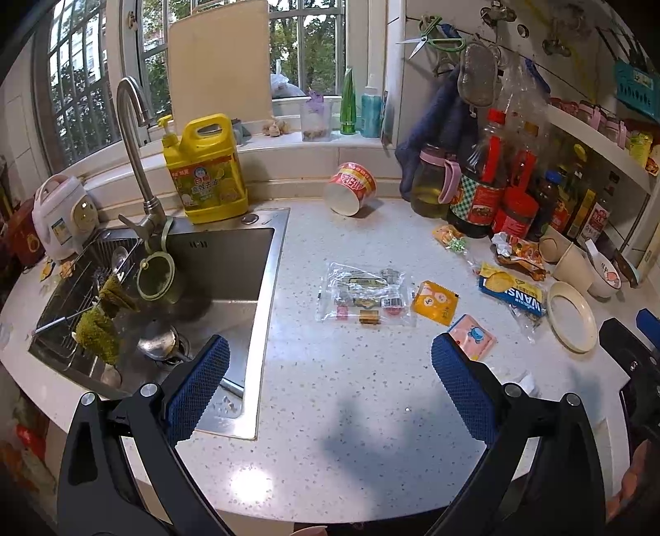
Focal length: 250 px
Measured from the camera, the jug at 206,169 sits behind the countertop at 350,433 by 18.0 cm.
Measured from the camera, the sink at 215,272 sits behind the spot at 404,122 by 11.5 cm.
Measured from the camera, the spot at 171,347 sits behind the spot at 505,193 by 13.6 cm.
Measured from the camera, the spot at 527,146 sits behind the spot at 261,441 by 14.1 cm.
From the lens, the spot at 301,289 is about 36.6 cm away.
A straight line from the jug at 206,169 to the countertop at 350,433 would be 46.9 cm long.
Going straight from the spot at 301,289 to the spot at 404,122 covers 38.4 cm.
